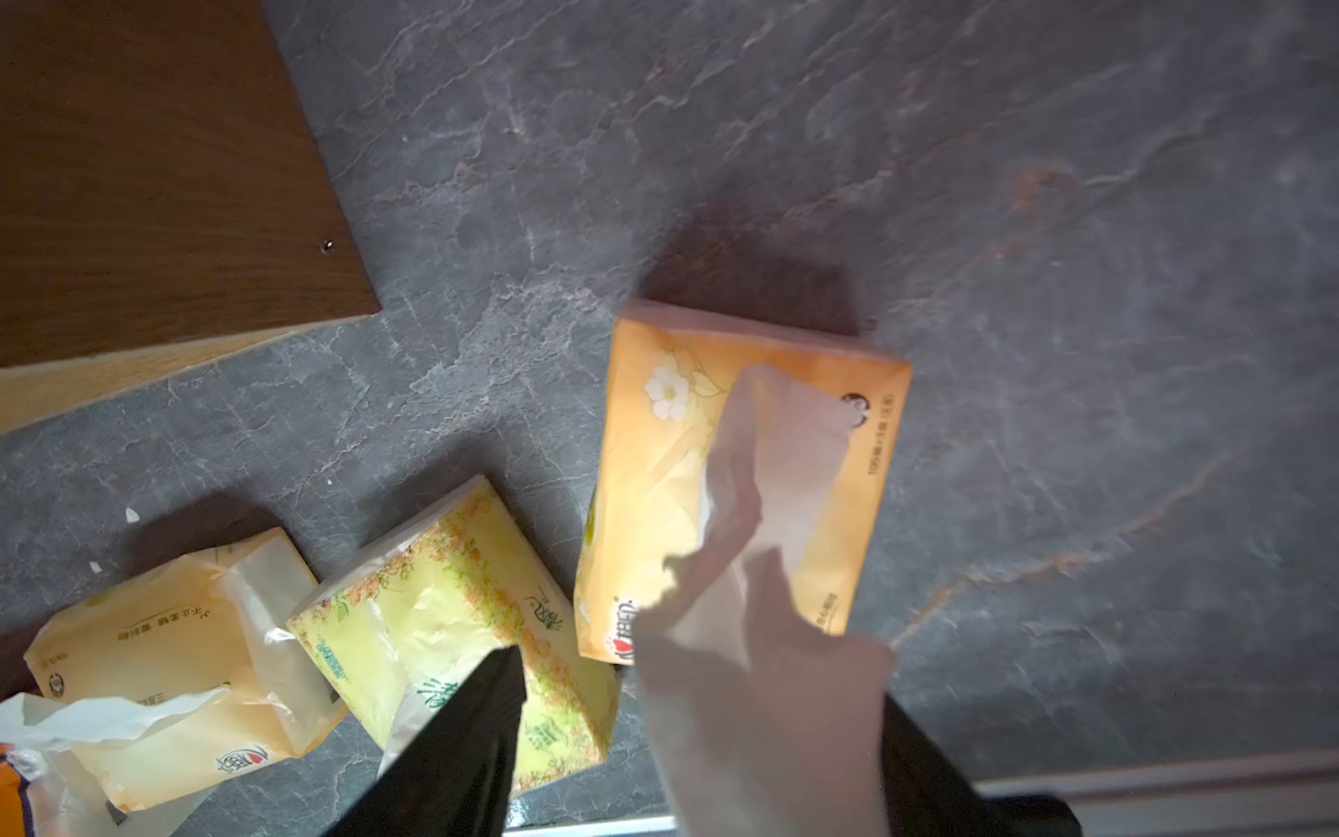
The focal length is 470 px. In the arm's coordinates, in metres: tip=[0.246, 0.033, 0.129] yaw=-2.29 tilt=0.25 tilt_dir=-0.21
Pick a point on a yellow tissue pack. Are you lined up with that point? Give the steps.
Yellow tissue pack: at (681, 356)
Spot straight below the gripper: (664, 678)
Offset right in the picture ≈ -0.003 m
Offset up in the picture ≈ 0.052 m
Picture right, in the arm's axes = (cos(yaw), sin(yaw)) = (cos(-2.29), sin(-2.29)) = (-0.659, -0.752)
Picture up, in the arm's axes = (-sin(yaw), cos(yaw)) = (0.752, -0.659)
Move = offset right × picture right + offset up × picture up = -0.003 × (-0.659, -0.752) + 0.052 × (0.752, -0.659) = (0.041, -0.032) m
Goal = tip + move = (0.246, 0.033) + (0.041, -0.032) = (0.287, 0.001) m
Distance to move = √(0.041² + (-0.032)²) = 0.052 m
Lined up (within 0.02 m)? 0.052 ≥ 0.02, so no
